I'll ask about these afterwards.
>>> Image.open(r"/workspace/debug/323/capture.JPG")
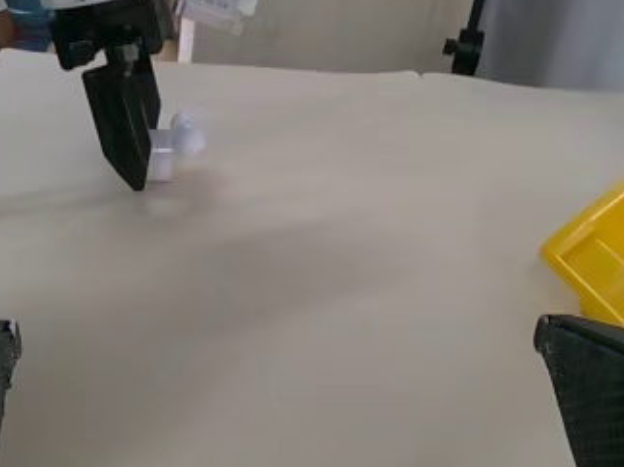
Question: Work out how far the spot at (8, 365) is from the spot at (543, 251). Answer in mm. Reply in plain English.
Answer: Looks like 359 mm.

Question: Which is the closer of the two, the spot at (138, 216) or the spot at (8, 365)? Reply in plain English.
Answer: the spot at (8, 365)

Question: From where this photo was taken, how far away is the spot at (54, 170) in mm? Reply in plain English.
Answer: Depth: 476 mm.

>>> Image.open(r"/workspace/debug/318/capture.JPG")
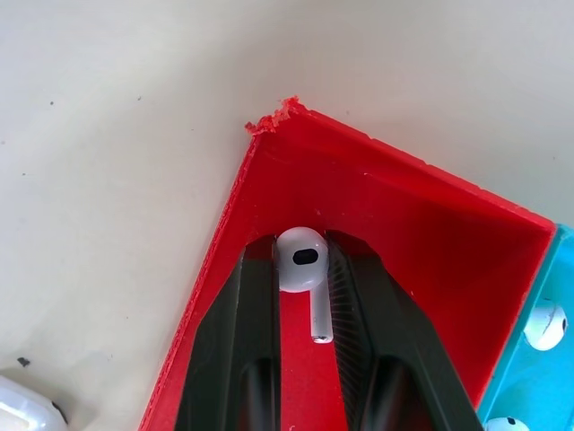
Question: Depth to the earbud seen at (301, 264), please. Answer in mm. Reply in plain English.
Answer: The depth is 94 mm.

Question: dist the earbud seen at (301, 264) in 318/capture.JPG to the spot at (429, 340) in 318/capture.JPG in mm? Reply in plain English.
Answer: I get 40 mm.

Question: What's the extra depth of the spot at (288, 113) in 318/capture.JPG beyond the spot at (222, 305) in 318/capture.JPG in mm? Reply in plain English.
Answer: Approximately 27 mm.

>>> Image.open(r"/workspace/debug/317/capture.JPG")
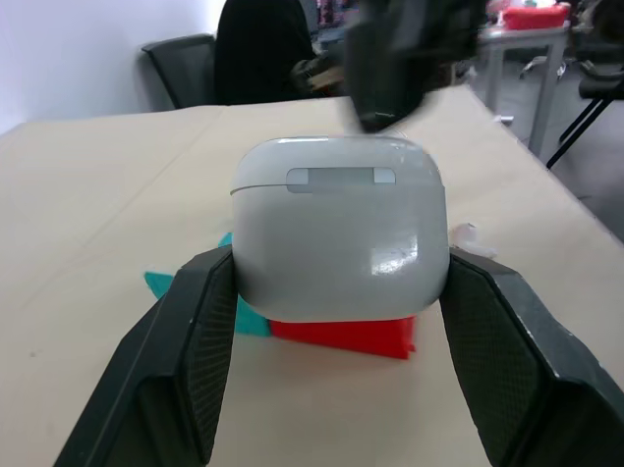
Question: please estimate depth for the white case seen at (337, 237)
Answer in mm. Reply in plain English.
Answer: Its depth is about 87 mm.

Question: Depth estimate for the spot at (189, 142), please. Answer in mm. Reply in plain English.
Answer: Somewhere near 613 mm.

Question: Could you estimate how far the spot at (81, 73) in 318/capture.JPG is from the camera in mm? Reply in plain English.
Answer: 94 mm or so.

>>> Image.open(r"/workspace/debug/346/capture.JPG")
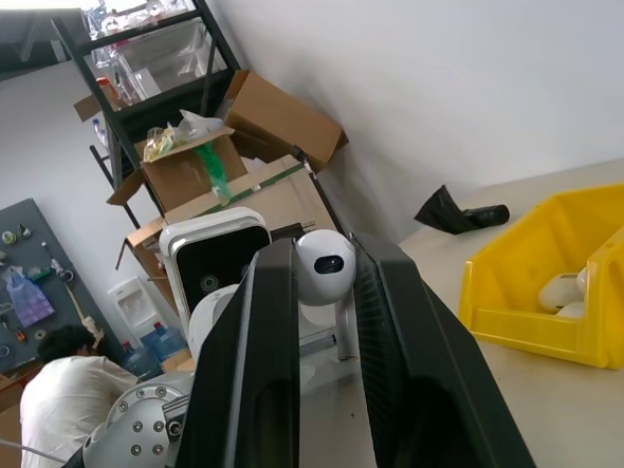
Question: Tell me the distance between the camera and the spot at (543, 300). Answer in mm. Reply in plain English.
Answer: Depth: 388 mm.

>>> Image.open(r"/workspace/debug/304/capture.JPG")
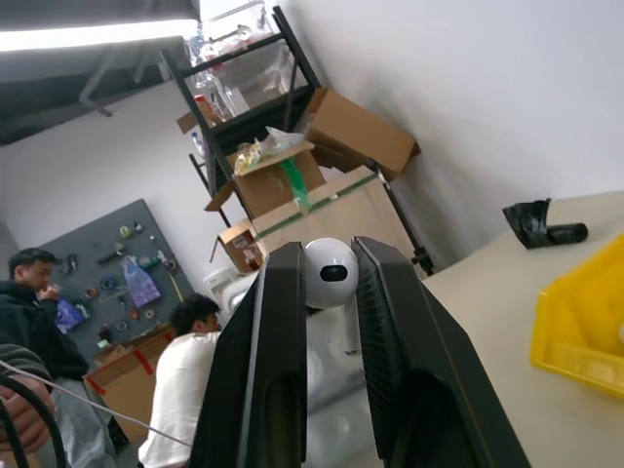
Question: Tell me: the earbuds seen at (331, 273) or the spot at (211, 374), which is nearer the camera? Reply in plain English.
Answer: The spot at (211, 374) sits closer.

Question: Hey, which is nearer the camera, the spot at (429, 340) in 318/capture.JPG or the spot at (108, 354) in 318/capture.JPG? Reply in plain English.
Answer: The spot at (429, 340) in 318/capture.JPG is closest.

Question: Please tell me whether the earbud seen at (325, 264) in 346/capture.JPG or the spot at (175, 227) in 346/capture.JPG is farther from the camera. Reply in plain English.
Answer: Looks like the spot at (175, 227) in 346/capture.JPG.

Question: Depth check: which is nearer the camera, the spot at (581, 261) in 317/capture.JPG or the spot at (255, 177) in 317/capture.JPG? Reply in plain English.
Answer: The closer one is the spot at (255, 177) in 317/capture.JPG.

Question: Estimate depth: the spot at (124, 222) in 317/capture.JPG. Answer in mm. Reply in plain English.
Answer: Close to 393 mm.

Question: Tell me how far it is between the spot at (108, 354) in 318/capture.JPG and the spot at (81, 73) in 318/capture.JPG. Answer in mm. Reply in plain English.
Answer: It comes to 81 mm.

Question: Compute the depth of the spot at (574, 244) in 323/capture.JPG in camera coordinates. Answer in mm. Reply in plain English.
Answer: The spot at (574, 244) in 323/capture.JPG sits about 400 mm away.

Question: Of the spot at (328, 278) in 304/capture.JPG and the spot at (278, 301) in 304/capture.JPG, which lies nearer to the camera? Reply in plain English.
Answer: Pretty sure it's the spot at (278, 301) in 304/capture.JPG.

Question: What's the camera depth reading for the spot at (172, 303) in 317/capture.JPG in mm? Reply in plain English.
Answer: Roughly 69 mm.

